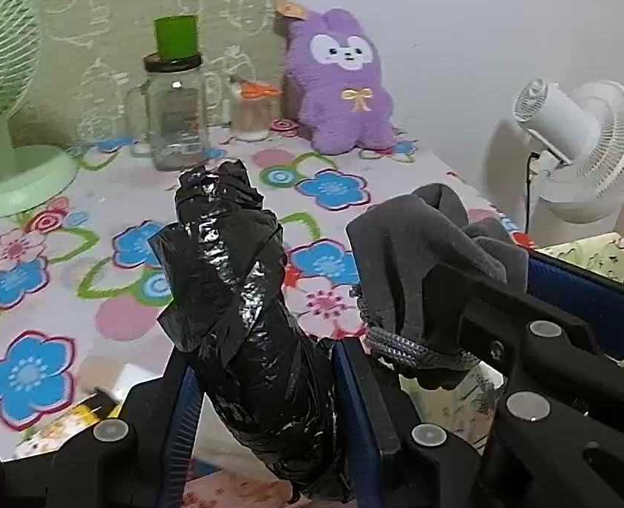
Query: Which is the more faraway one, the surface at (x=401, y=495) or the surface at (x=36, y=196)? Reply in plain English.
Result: Seen from the camera, of the surface at (x=401, y=495) and the surface at (x=36, y=196) the further one is the surface at (x=36, y=196).
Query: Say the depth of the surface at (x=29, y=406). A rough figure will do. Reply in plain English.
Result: In camera coordinates, the surface at (x=29, y=406) has a depth of 266 millimetres.
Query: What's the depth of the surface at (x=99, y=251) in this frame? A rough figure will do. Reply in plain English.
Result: In camera coordinates, the surface at (x=99, y=251) has a depth of 411 millimetres.
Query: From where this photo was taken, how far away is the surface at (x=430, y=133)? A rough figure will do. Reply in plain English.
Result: The surface at (x=430, y=133) lies at roughly 829 millimetres from the camera.
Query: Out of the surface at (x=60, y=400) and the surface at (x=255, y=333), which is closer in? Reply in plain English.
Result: Measured from the camera, the closer of the surface at (x=60, y=400) and the surface at (x=255, y=333) is the surface at (x=255, y=333).
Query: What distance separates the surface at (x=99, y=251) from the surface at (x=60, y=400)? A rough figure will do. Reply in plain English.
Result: The segment joining the surface at (x=99, y=251) and the surface at (x=60, y=400) has a length of 175 millimetres.
